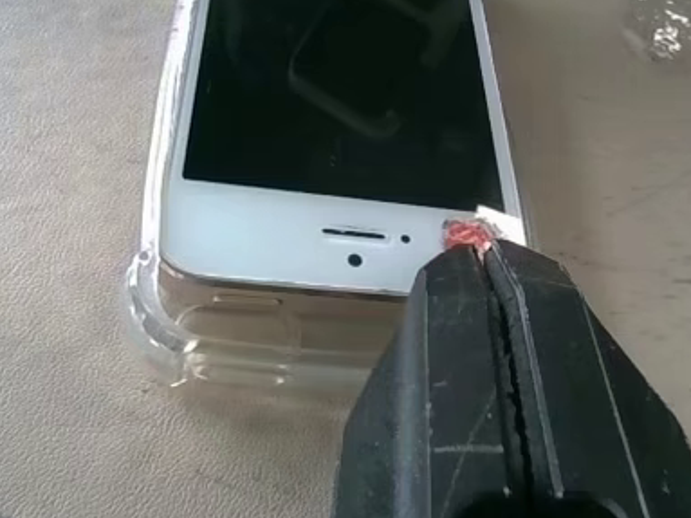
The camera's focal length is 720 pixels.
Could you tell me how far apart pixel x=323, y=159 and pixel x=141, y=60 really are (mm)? Just about 47 mm.
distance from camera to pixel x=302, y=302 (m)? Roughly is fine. I'd estimate 0.10 m.
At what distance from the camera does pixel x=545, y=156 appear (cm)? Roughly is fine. Looks like 14 cm.
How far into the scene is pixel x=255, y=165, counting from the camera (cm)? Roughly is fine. 11 cm from the camera.
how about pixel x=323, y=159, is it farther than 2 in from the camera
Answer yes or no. Yes
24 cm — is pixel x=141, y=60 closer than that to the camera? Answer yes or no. Yes
